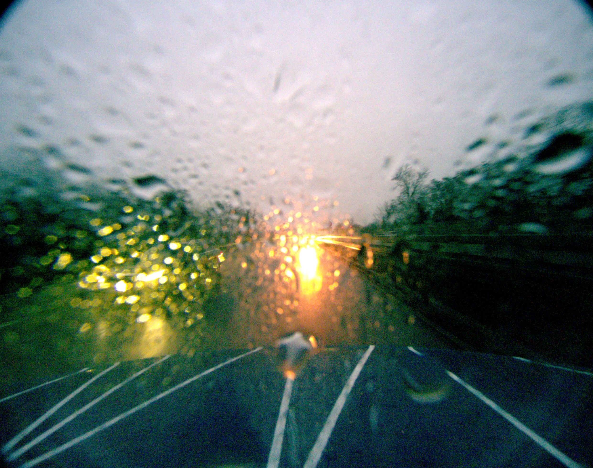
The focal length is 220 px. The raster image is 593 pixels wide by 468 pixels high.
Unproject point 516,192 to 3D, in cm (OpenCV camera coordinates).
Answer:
(2355, -440, 2307)

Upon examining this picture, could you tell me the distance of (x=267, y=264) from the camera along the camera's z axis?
12376mm

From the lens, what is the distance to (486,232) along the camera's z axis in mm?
22586

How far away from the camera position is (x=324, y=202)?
96.5ft

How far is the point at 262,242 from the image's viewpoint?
50174 millimetres

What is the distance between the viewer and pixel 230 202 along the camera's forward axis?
4253 cm

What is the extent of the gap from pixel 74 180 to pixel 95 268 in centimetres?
639

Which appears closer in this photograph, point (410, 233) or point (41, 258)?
point (41, 258)

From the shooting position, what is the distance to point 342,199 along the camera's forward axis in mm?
29172

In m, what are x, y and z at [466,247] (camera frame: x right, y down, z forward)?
(3.99, 0.32, 5.04)

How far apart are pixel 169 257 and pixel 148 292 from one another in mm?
2767

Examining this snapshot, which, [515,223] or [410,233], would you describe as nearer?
[515,223]

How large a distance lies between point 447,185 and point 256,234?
4524 cm

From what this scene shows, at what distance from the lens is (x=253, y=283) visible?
25.3 ft

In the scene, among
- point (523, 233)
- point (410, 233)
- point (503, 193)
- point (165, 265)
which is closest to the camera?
point (165, 265)

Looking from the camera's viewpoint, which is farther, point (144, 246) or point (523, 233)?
point (523, 233)

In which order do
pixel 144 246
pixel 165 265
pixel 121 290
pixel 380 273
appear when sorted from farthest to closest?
pixel 144 246
pixel 380 273
pixel 165 265
pixel 121 290

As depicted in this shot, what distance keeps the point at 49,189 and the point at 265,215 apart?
51722 mm

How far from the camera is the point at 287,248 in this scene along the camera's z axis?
2617 cm

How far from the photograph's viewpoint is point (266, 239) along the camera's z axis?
6070 centimetres

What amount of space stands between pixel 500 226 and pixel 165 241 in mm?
32331

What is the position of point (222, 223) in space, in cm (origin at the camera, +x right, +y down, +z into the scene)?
(-1216, -162, 3594)

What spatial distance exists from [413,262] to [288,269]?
576 centimetres
